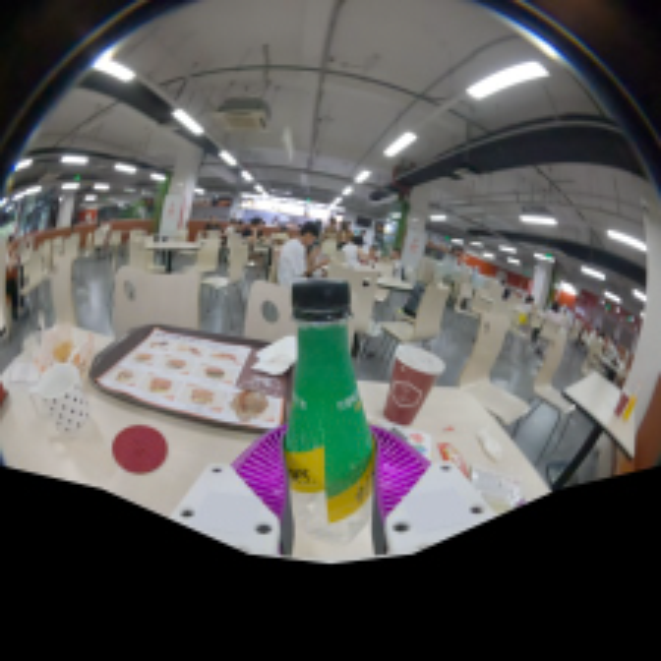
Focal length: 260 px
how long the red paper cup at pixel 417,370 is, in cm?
close to 12.9 centimetres
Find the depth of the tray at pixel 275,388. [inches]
I'd estimate 17.8 inches.
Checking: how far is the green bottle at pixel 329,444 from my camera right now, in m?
Its depth is about 0.100 metres.
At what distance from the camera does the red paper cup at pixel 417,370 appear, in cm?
Its depth is about 38.6 centimetres.
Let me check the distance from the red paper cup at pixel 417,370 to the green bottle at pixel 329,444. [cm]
Just about 31.7 centimetres.
